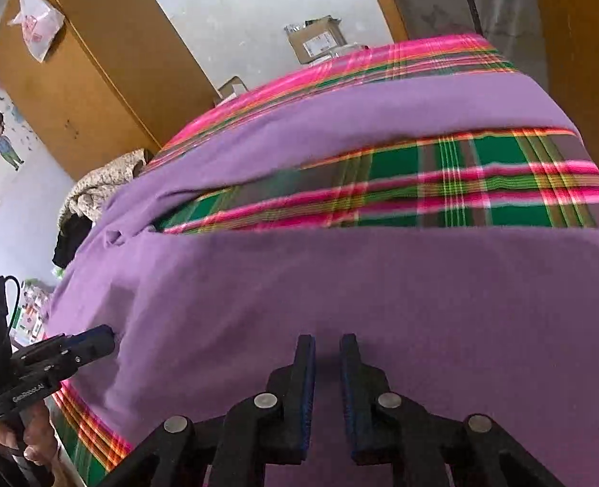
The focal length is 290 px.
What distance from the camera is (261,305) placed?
163 mm

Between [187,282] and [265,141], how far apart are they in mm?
190

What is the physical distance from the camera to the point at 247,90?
1.39 metres

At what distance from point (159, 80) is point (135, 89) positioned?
0.15 m

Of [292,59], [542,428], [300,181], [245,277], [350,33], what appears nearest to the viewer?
[542,428]

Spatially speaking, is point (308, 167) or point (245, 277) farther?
point (308, 167)

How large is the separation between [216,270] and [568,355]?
8.22 inches

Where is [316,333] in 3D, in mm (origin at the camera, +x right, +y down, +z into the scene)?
(8, 43, 134)

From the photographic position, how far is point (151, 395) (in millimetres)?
155

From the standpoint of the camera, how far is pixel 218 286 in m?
0.19

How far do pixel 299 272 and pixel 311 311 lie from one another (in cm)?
2.8

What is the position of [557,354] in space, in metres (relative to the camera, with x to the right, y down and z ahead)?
(0.099, 0.042, 0.074)

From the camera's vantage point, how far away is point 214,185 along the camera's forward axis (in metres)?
0.31

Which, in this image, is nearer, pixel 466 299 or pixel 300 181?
pixel 466 299

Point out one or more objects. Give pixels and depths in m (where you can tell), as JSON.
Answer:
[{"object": "wooden wardrobe", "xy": [92, 50]}, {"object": "pink-and-green plaid sheet", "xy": [475, 179], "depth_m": 0.155}, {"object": "purple garment", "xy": [427, 294], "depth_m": 0.121}]

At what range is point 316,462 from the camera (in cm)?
9.4

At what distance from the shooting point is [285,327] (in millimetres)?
146

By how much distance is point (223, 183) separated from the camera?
30.2cm
